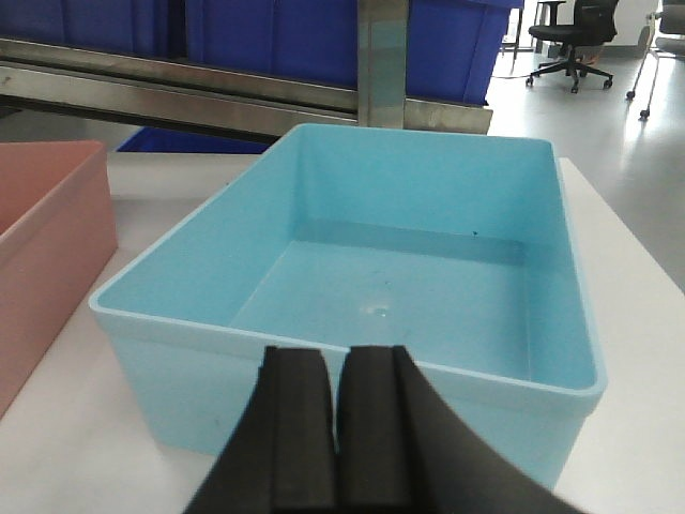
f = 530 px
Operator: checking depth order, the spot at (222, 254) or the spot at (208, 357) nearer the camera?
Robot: the spot at (208, 357)
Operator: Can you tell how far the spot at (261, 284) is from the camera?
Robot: 47.5 cm
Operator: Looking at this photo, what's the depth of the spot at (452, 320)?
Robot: 42.9 cm
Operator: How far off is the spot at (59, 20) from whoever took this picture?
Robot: 72.6 cm
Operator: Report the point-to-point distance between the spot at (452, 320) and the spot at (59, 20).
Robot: 66.6 cm
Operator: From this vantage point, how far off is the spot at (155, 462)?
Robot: 32.1 cm
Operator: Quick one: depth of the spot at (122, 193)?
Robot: 66.8 cm
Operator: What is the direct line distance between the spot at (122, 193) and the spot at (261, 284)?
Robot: 29.6 cm
